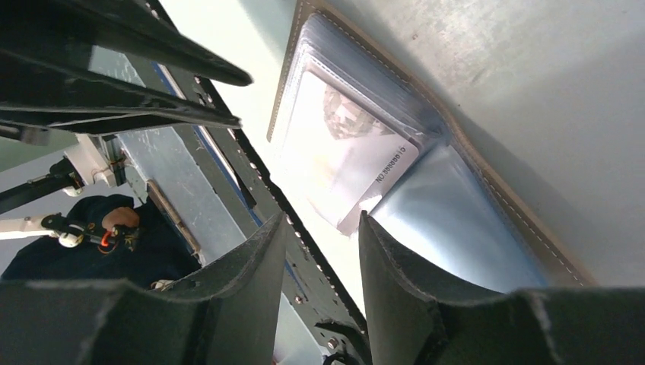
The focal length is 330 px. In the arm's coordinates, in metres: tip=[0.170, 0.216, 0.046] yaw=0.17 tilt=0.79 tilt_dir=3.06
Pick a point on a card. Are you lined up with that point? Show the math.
Card: at (341, 156)
Going straight down, the gripper lands at: (344, 202)
Error right in the picture ≈ -0.003 m
Error up in the picture ≈ 0.027 m
Picture right, in the arm's axes = (cos(yaw), sin(yaw)) = (cos(0.17), sin(0.17)) = (0.986, 0.169)
Picture up, in the arm's axes = (-sin(yaw), cos(yaw)) = (-0.169, 0.986)
Move = error right × picture right + error up × picture up = -0.003 × (0.986, 0.169) + 0.027 × (-0.169, 0.986) = (-0.008, 0.026) m
Target = tip + move = (0.170, 0.216) + (-0.008, 0.026) = (0.162, 0.242) m
Length of the move = √((-0.008)² + 0.026²) = 0.027 m
Lined up (within 0.02 m)? 0.027 ≥ 0.02, so no
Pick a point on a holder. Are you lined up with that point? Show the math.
Holder: at (525, 220)
Going straight down, the gripper lands at: (344, 202)
Error right in the picture ≈ 0.069 m
Error up in the picture ≈ 0.022 m (as if seen from straight overhead; perspective puts the point's pixel below the landing spot)
Picture right, in the arm's axes = (cos(yaw), sin(yaw)) = (cos(0.17), sin(0.17)) = (0.986, 0.169)
Picture up, in the arm's axes = (-sin(yaw), cos(yaw)) = (-0.169, 0.986)
Move = error right × picture right + error up × picture up = 0.069 × (0.986, 0.169) + 0.022 × (-0.169, 0.986) = (0.064, 0.033) m
Target = tip + move = (0.170, 0.216) + (0.064, 0.033) = (0.234, 0.249) m
Length of the move = √(0.064² + 0.033²) = 0.072 m
Lined up (within 0.02 m)? 0.072 ≥ 0.02, so no
